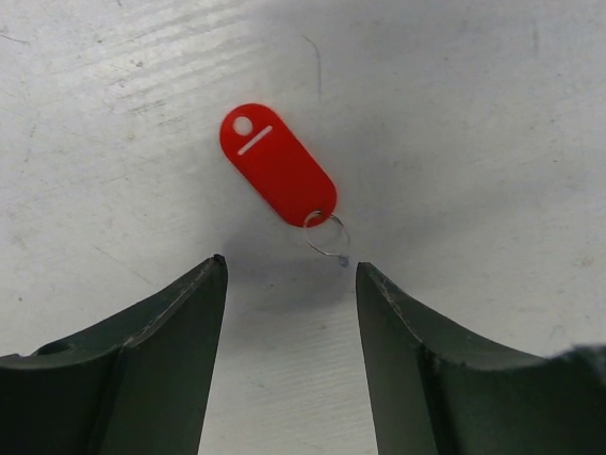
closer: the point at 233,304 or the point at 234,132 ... The point at 234,132.
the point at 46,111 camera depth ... 136mm.
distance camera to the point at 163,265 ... 159mm.
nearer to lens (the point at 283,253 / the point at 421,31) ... The point at 421,31.
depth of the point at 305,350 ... 175mm.
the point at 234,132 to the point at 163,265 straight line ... 59mm.
